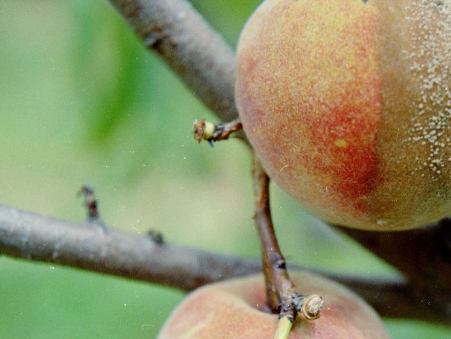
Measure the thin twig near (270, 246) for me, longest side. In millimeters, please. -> Estimated 34 mm.
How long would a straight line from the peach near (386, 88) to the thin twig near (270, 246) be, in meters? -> Approximately 0.049 m.
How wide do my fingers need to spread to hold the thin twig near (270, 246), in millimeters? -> 3 mm
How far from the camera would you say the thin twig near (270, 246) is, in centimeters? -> It's roughly 25.6 cm from the lens.
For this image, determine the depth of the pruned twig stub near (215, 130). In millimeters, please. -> Depth: 250 mm.
